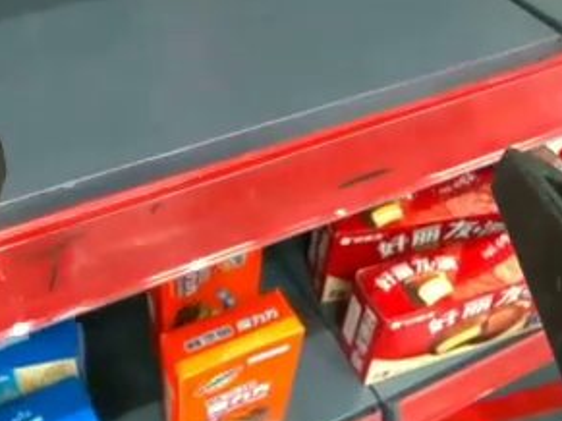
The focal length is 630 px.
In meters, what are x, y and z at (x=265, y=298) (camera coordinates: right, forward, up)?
(-0.014, 0.478, -0.065)

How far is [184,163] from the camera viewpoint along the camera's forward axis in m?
0.233

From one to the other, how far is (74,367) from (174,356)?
0.312 feet

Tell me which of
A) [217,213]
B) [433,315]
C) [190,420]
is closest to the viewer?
[217,213]

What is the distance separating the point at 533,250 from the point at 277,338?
0.354 meters

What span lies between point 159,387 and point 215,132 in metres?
0.417

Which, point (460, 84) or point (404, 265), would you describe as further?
point (404, 265)

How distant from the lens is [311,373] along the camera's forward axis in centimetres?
63.0

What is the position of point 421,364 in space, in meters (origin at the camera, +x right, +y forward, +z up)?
(0.134, 0.650, -0.150)

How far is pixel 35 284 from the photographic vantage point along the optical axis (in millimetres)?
213

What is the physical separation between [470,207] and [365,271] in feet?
0.447

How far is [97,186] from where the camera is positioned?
21.9 cm

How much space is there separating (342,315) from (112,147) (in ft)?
1.532

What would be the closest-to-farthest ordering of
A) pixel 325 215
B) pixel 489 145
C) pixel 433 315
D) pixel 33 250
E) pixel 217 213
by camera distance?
1. pixel 33 250
2. pixel 217 213
3. pixel 325 215
4. pixel 489 145
5. pixel 433 315

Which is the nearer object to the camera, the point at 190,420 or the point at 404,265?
the point at 190,420

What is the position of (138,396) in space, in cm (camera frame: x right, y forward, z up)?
(-13.6, 58.9, -17.5)

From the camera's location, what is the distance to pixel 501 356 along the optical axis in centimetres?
67.4

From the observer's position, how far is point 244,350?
450 millimetres

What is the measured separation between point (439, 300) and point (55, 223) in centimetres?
43.0

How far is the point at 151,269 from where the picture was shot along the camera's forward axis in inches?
9.29

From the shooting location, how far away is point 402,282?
0.585 meters

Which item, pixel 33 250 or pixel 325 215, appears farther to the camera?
pixel 325 215

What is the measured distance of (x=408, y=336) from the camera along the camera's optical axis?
0.588 metres
